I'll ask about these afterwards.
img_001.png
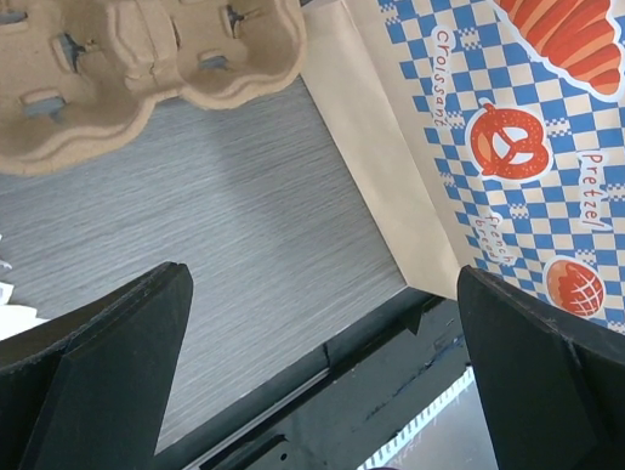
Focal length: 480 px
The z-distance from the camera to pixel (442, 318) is 52.4 centimetres.
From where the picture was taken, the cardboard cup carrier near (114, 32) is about 25.2 centimetres away.
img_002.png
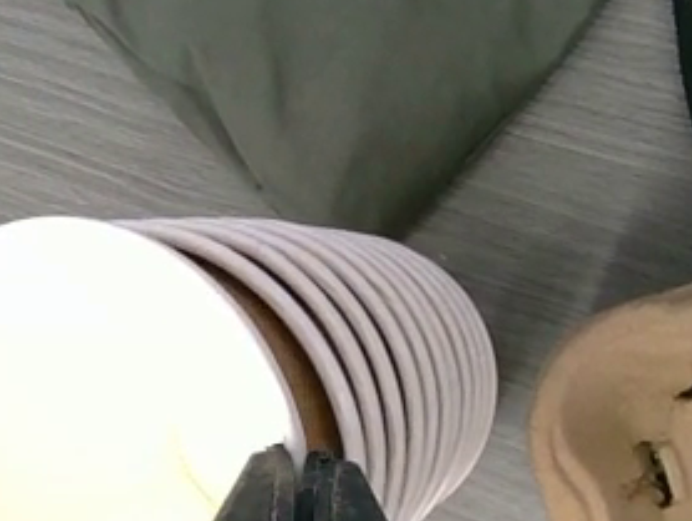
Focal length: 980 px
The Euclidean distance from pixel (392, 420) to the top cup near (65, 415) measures 6.4 centimetres.
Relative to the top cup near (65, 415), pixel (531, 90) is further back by 18.1 centimetres.
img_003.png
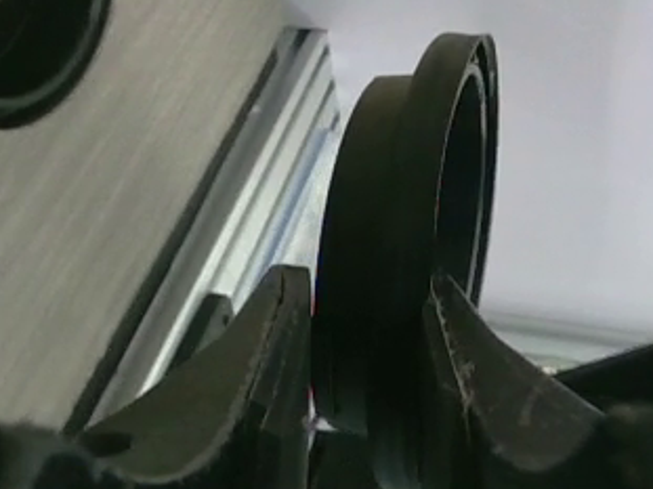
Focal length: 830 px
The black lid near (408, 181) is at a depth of 12.7 centimetres.
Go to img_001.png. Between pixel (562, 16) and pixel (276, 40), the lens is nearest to pixel (562, 16).
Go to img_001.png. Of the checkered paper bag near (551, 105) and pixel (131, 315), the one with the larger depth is the checkered paper bag near (551, 105).
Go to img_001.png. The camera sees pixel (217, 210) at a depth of 34.4 centimetres.
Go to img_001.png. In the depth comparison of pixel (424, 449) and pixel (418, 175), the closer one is pixel (418, 175).
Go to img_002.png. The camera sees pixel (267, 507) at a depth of 11.5 centimetres.
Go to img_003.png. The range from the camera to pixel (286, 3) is 54.2 centimetres.
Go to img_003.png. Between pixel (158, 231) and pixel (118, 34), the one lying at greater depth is pixel (158, 231).
